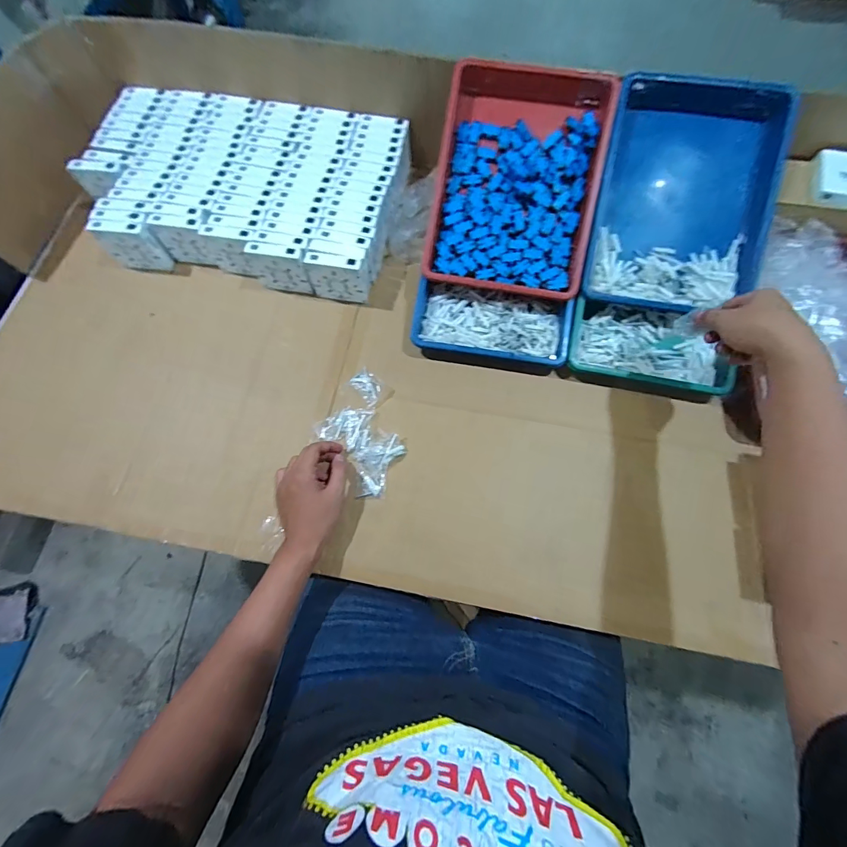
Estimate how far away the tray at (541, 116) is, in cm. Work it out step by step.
Opposite edges: (538, 66), (501, 292)
Physical size ≈ 34.2 cm
Size in the image = √((538 − 501)² + (292 − 66)²) = 229 px
Focal length ≈ 400 px
Depth = focal length × physical size / size in the image = 400 × 34.2 / 229 = 59.7 cm
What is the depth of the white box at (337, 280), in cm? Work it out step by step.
Opposite edges: (306, 271), (372, 282)
Physical size ≈ 10.7 cm
Size in the image = √((372 − 306)² + (282 − 271)²) = 67 px
Depth = focal length × physical size / size in the image = 400 × 10.7 / 67 = 63.9 cm
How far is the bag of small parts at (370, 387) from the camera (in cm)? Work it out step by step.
Opposite edges: (355, 374), (382, 405)
Physical size ≈ 6.3 cm
Size in the image = √((382 − 355)² + (405 − 374)²) = 41 px
Depth = focal length × physical size / size in the image = 400 × 6.3 / 41 = 61.5 cm
